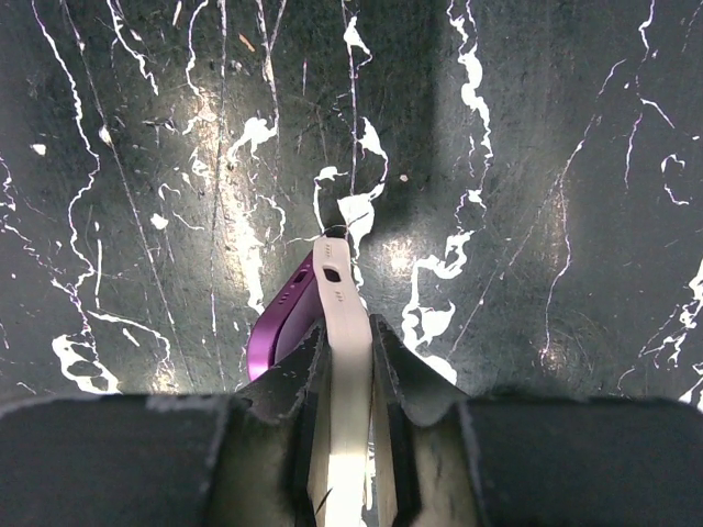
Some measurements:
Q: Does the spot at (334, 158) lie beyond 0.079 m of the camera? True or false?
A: True
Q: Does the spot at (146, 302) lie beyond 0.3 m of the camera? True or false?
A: False
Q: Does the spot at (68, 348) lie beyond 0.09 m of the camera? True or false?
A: True
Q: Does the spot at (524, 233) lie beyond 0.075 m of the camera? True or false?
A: True
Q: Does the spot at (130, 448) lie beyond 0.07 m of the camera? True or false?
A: False
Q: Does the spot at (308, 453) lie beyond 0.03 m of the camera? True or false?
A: True
